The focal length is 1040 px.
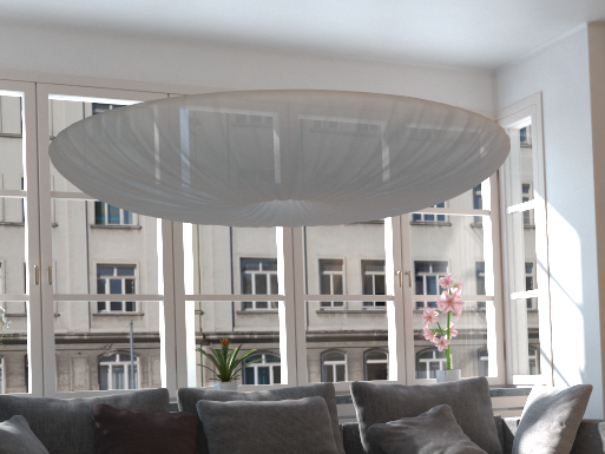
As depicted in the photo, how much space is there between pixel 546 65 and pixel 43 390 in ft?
10.9

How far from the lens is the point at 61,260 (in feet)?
195

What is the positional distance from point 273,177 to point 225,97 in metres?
0.32

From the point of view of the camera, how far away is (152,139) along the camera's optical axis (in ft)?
9.40

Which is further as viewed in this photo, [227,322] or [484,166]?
[227,322]

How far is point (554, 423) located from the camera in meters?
4.95

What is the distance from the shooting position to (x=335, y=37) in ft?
19.4

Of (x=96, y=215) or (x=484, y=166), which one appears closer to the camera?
(x=484, y=166)

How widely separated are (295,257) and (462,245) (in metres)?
50.1

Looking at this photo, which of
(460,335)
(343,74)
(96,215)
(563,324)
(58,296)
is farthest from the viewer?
(96,215)

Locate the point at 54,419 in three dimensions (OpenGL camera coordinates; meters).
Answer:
(-1.11, -0.86, -4.69)

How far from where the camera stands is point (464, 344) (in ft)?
178

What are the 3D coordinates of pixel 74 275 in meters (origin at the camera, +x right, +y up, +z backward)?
(-12.68, -2.76, -59.25)

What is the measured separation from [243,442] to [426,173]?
215 centimetres

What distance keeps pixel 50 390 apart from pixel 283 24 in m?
2.27

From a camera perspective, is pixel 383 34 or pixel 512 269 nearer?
pixel 383 34

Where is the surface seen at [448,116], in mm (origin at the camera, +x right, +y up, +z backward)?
(405, 304, -2909)

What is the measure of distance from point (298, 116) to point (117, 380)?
57.0 m

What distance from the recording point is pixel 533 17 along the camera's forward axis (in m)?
5.65

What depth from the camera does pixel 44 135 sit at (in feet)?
18.2

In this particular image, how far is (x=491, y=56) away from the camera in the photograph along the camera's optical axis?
20.7 feet

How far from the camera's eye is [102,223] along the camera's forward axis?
59.7 metres

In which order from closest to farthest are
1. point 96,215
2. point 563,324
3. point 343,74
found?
point 563,324
point 343,74
point 96,215
